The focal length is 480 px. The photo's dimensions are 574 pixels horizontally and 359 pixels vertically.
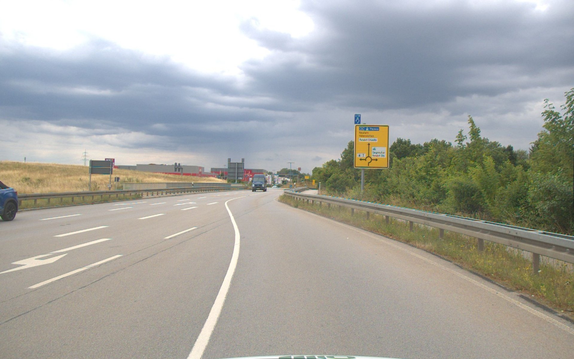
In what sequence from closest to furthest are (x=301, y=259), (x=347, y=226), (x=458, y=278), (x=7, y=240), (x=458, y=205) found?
(x=458, y=278), (x=301, y=259), (x=7, y=240), (x=347, y=226), (x=458, y=205)

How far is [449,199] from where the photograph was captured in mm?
19679

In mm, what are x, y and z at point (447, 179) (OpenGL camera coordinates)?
(6946, -122, -21550)

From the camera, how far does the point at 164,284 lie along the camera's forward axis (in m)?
7.08

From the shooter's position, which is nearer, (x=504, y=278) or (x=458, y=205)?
(x=504, y=278)

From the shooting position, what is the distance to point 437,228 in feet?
42.4

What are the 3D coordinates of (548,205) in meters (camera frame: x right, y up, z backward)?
(7.04, -0.75, -13.25)

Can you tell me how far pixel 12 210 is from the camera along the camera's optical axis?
1813cm

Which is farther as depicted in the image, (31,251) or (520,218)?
(520,218)

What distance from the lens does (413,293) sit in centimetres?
664

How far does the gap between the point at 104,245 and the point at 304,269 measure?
5.46 meters

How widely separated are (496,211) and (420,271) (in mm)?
10310

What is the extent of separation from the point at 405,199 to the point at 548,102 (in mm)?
9935

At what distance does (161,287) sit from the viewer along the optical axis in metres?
6.92

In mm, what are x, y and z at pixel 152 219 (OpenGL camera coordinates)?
(-5487, -1615, -19080)

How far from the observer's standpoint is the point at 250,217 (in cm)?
2008

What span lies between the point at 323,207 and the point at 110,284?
18210mm

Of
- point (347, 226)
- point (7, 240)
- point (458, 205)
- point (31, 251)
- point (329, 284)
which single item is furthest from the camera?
point (458, 205)

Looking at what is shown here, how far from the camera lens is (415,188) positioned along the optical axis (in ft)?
83.5

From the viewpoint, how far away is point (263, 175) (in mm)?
76073

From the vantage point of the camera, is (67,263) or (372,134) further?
(372,134)

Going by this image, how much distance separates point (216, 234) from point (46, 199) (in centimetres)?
1688

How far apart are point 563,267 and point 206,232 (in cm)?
956
